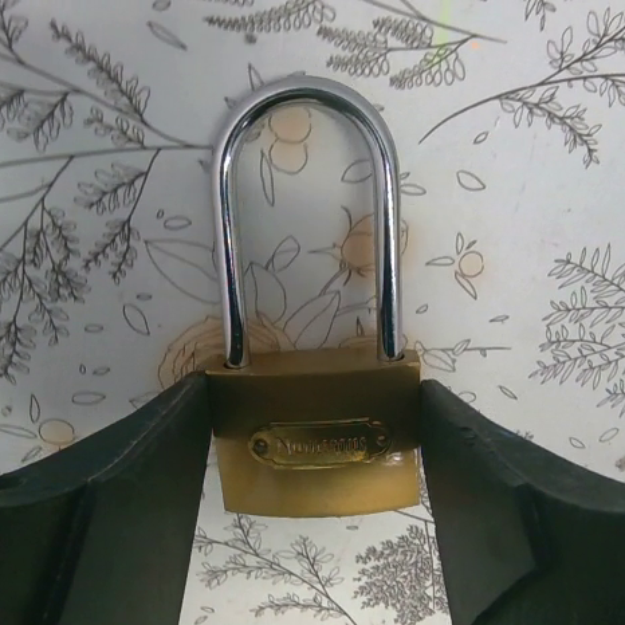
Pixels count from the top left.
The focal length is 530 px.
### If the screen darkens row by row starting at the bottom, which of the padlock or the steel shackle goes dark first?
the padlock

### With pixel rows counted downward from the top edge, which has the larger row number, the padlock or the steel shackle?
the padlock

